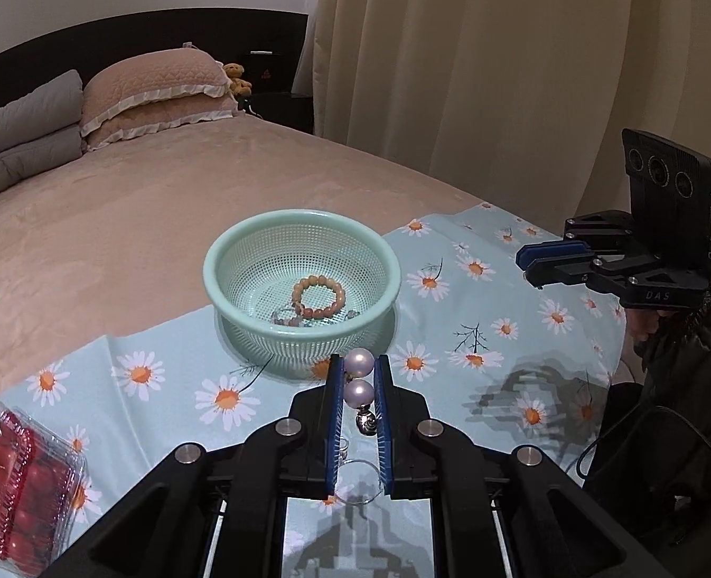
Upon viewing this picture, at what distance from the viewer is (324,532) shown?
0.20 metres

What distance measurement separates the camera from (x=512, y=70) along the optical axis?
0.86m

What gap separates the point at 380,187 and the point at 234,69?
1341 millimetres

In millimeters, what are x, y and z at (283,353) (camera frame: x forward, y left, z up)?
(312, 70, -63)

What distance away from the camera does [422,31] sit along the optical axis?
3.390ft

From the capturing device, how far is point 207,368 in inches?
11.73

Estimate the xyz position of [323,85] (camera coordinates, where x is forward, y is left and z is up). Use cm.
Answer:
(147.2, 17.2, 107.2)

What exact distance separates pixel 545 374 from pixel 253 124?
1.21 meters

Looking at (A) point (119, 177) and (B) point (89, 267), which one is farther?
(A) point (119, 177)

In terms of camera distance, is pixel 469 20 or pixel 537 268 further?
pixel 469 20

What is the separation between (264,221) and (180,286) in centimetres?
13.8

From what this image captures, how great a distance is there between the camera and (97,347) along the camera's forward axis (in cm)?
26.1

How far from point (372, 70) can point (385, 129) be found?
0.31 m

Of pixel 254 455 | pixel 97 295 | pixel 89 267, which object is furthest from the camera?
pixel 89 267

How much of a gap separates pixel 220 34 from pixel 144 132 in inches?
30.83

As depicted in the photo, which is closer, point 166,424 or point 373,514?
point 373,514

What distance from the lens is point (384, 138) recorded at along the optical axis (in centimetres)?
146.0

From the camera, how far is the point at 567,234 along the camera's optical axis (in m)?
0.20

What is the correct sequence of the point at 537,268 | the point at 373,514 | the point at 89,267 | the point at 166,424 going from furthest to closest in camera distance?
the point at 89,267, the point at 166,424, the point at 373,514, the point at 537,268

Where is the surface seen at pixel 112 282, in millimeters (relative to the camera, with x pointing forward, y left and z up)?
(358, 335, 7)

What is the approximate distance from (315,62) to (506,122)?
1.07 m

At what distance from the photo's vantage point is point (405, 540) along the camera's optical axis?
0.654 ft

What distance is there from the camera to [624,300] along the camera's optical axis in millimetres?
150
